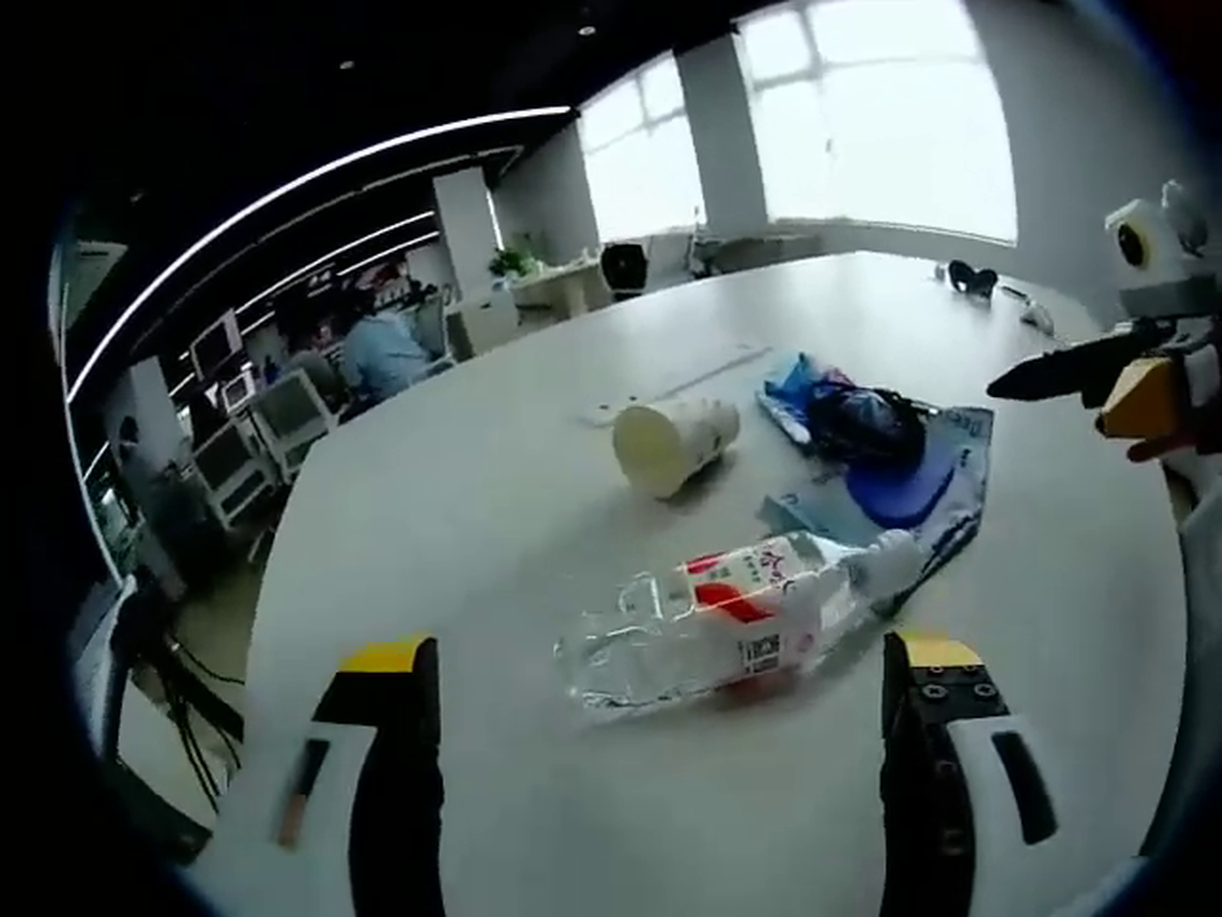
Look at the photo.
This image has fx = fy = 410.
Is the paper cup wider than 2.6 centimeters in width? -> yes
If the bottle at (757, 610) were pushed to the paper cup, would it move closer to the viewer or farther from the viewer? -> farther
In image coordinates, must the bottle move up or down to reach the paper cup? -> up
